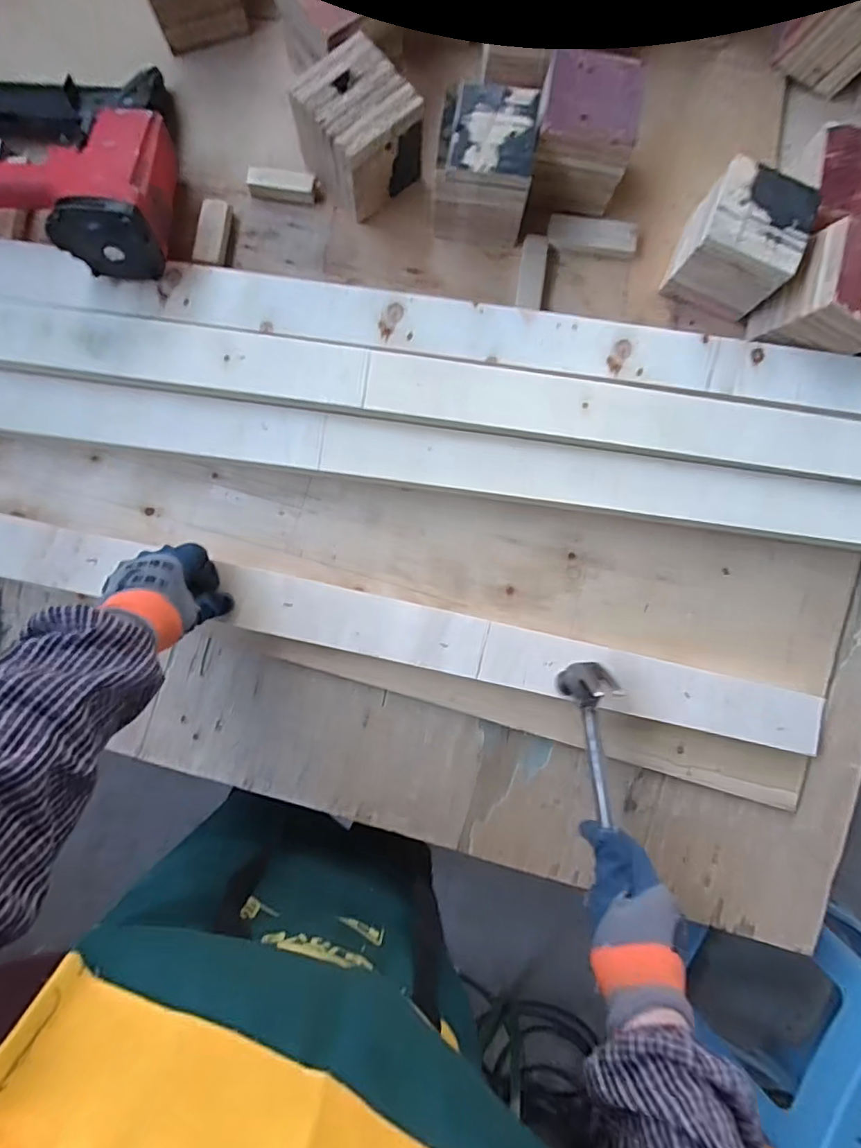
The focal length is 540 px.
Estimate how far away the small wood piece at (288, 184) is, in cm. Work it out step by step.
Endpoints: (245, 181), (320, 191)
Actual size ~ 7.7 cm
Size in the image = sqrt((320 - 245)**2 + (191 - 181)**2) = 76 px
Distance = focal length * actual size / size in the image = 540 * 7.7 / 76 = 54.7 cm
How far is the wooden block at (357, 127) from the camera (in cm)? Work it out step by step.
Endpoints: (310, 66), (406, 188)
Actual size ~ 15.1 cm
Size in the image = sqrt((406 - 310)**2 + (188 - 66)**2) = 155 px
Distance = focal length * actual size / size in the image = 540 * 15.1 / 155 = 52.6 cm
